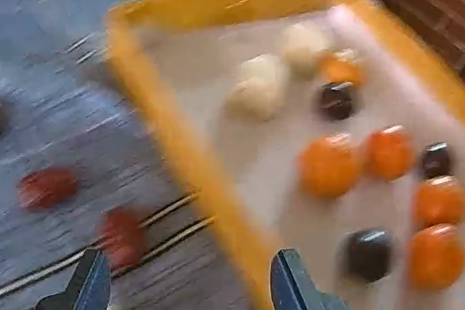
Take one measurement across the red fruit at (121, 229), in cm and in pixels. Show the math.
Real size ≈ 3.0 cm
Opposite edges: (113, 208), (136, 267)
Size in the image = √((136 - 113)² + (267 - 208)²) = 63 px
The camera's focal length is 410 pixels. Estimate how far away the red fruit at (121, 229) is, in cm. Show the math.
Depth = focal length · real size / size in the image = 410 · 3.0 / 63 = 19.5 cm
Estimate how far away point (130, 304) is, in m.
0.176
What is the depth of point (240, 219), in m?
0.172
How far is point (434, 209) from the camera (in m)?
0.216
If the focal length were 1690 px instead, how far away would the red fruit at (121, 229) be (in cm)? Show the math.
Depth = focal length · real size / size in the image = 1690 · 3.0 / 63 = 80.5 cm
